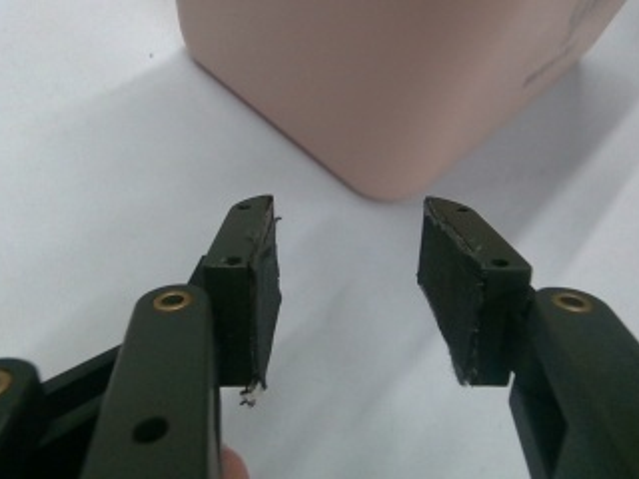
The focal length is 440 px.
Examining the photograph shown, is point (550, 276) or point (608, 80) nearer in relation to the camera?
point (550, 276)

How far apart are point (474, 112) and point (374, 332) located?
0.281 feet

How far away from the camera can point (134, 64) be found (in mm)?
211

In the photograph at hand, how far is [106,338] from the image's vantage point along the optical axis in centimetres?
13.6

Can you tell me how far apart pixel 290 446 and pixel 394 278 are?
0.07 meters

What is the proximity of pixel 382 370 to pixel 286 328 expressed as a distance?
0.03m

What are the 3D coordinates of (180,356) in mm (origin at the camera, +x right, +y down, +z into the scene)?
(-20, 17, 63)

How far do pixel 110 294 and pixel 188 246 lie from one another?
0.03 meters

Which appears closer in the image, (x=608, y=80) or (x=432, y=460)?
(x=432, y=460)

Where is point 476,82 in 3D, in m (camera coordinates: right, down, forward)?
(0.048, -0.048, 0.133)

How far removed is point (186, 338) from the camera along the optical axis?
6.6 cm

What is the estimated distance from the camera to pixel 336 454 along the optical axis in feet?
0.41

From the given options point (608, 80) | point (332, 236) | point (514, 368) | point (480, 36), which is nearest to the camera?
point (514, 368)

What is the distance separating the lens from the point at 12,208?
15.8 cm

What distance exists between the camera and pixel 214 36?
0.613 ft

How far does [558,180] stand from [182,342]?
197mm

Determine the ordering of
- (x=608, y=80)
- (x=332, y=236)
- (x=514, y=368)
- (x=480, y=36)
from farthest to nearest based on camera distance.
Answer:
(x=608, y=80), (x=332, y=236), (x=480, y=36), (x=514, y=368)

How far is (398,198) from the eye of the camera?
0.18 meters

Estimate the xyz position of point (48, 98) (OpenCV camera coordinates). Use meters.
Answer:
(-0.120, -0.062, 0.191)

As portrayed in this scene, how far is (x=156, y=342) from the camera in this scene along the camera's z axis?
0.214 feet

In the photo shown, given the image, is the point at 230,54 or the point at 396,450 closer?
the point at 396,450

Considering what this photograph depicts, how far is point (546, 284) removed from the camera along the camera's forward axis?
0.17 meters

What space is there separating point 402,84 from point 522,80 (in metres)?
0.07
